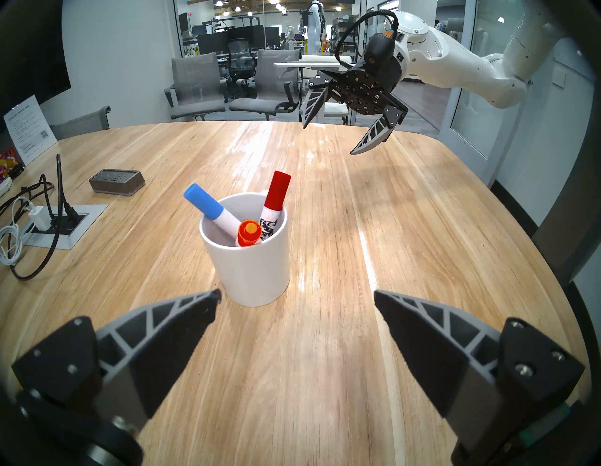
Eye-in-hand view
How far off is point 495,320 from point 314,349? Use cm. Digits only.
21.4
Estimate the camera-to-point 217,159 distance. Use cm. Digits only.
52.1
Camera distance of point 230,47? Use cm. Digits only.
338.1
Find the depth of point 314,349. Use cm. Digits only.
21.6
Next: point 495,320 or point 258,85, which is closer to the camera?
point 495,320
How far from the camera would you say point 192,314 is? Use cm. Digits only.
8.5
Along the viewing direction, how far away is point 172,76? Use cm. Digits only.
196.0
